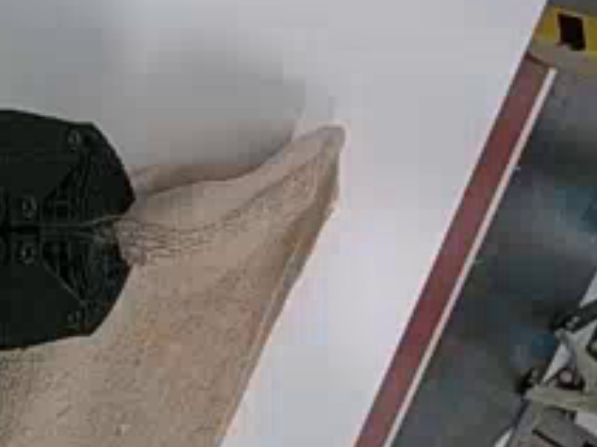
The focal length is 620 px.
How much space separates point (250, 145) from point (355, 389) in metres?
0.274

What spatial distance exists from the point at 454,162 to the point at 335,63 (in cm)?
17.5

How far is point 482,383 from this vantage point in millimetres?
4395

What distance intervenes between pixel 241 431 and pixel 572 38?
1870 millimetres

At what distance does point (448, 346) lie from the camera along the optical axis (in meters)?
3.447

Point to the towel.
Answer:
[91,414]

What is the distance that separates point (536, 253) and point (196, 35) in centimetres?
404.9

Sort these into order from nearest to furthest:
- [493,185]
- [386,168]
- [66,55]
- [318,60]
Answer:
1. [66,55]
2. [318,60]
3. [386,168]
4. [493,185]

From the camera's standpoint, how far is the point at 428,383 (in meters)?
3.465

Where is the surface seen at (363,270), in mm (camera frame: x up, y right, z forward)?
(-32, 46, 422)

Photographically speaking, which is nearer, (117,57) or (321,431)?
(117,57)

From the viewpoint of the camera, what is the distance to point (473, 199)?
277.6cm

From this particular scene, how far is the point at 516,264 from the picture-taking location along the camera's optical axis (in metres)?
3.744

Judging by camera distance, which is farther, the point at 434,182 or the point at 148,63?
the point at 434,182

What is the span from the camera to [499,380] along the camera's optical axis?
4725 millimetres

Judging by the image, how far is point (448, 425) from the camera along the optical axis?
4.172 m

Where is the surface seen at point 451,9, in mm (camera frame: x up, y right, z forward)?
(129, 93, 365)

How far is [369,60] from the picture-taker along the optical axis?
331 mm
